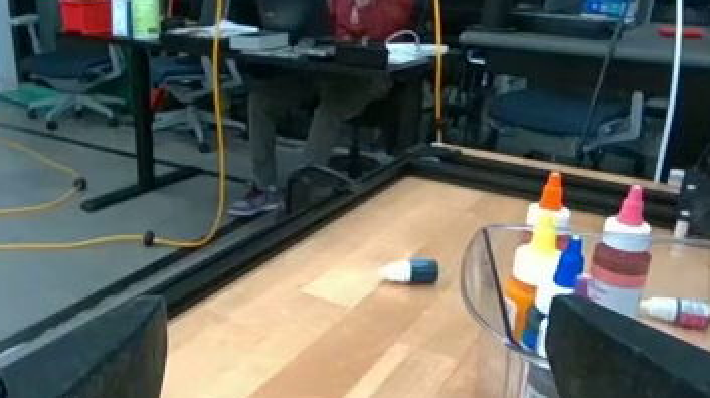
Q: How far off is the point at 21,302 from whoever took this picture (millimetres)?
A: 2093 millimetres
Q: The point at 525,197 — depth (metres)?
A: 0.788 metres
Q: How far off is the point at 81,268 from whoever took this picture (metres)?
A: 2.367 metres
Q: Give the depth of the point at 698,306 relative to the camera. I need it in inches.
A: 20.4 inches
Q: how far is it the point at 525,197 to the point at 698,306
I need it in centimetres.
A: 28.9 centimetres
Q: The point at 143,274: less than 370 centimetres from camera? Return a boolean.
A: true
